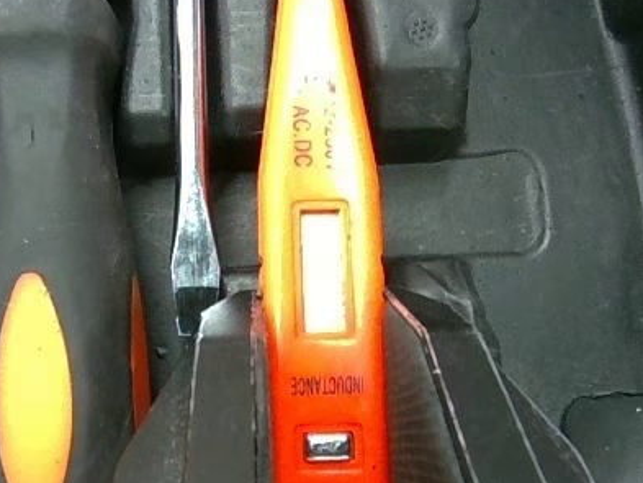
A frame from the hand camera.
Q: Pick the farther one: the spot at x=4, y=161 or the spot at x=529, y=464.
A: spot at x=4, y=161
Q: Depth reading at the thin flat screwdriver blade at x=192, y=135 (meters)? Just the number.
A: 0.101
Q: From the camera's point of view, which is nearer: the orange tester pen at x=318, y=264 or the spot at x=570, y=310?
A: orange tester pen at x=318, y=264
